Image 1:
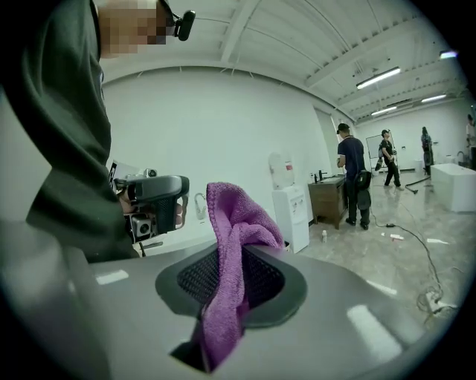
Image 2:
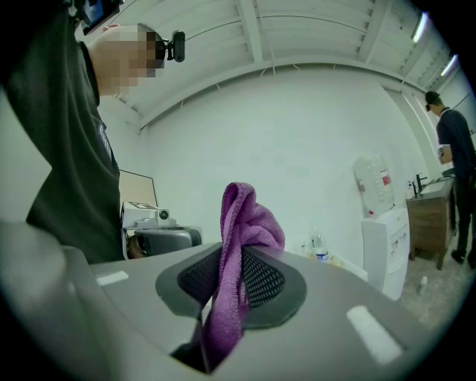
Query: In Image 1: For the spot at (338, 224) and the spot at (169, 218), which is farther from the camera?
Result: spot at (338, 224)
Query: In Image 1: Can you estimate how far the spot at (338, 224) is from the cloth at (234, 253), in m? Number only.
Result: 2.02
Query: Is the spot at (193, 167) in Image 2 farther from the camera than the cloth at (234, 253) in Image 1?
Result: yep
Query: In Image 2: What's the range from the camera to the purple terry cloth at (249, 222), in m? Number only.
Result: 0.10
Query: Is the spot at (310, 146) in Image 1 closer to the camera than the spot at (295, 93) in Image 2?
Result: nope
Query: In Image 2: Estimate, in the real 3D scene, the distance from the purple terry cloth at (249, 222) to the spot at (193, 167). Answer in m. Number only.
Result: 1.11
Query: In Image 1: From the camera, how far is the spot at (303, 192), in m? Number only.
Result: 1.23
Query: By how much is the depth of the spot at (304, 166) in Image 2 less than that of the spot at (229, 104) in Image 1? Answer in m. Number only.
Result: 0.45
